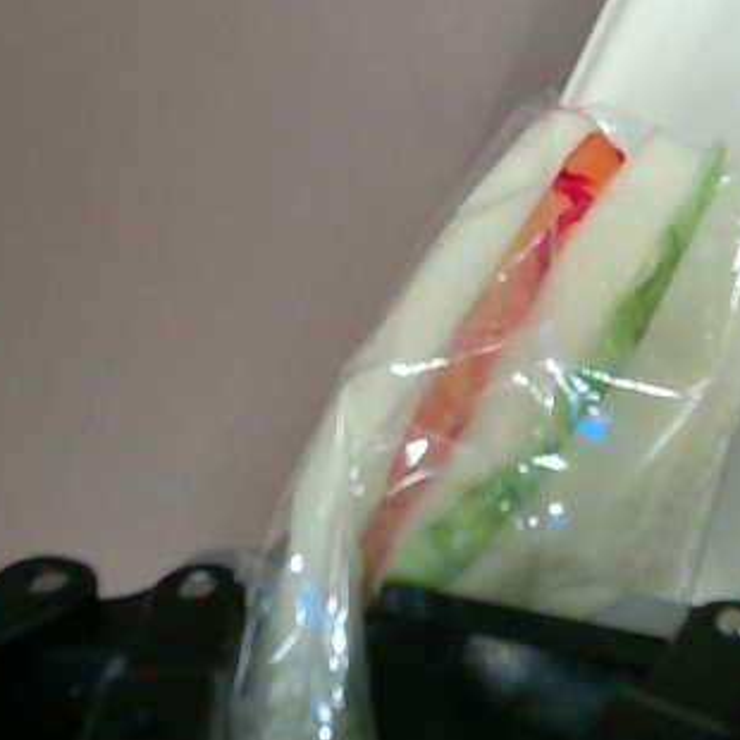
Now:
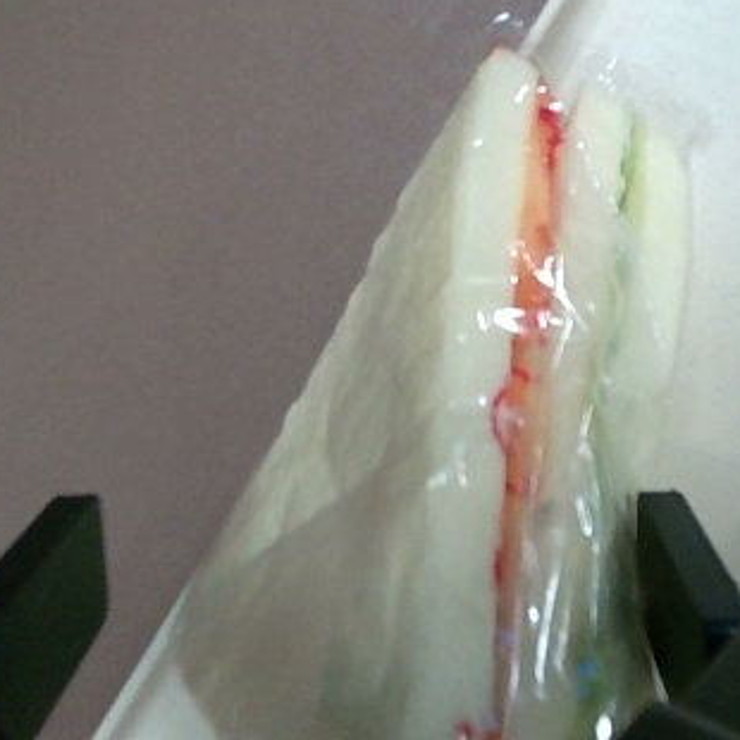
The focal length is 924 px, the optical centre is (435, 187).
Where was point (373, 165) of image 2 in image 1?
[465, 178]
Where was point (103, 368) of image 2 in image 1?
[306, 327]
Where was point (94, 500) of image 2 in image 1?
on the gripper
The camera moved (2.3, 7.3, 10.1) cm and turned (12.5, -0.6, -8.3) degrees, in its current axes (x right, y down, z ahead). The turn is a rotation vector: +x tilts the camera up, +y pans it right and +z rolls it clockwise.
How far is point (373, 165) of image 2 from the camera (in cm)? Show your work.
In image 1: (465, 178)
Lens distortion: small
Without the rotation = (465, 178) rotated by (-12.5, 0.6, 8.3) degrees = (462, 387)
Parallax in y = 387 − 165 = 222 px
Pixels from centre = 387 − 187 = 200 px
Depth = (focal length × move down − pixels from centre × move ahead) ÷ parallax = (924 × 7.3 − 200 × 10.1) ÷ 222 = (6745.2 − 2020) ÷ 222 = 4725.2 ÷ 222 = 21.3 cm
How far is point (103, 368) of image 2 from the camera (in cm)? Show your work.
In image 1: (306, 327)
Lens distortion: small
Without the rotation = (306, 327) rotated by (-12.5, 0.6, 8.3) degrees = (274, 521)
Parallax in x = 274 − 103 = 171 px
Pixels from centre = 274 − 435 = -161 px
Depth = (focal length × move right − pixels from centre × move ahead) ÷ parallax = (924 × 2.3 − (-161) × 10.1) ÷ 171 = (2125.2 − (-1626.1)) ÷ 171 = 3751.3 ÷ 171 = 21.9 cm
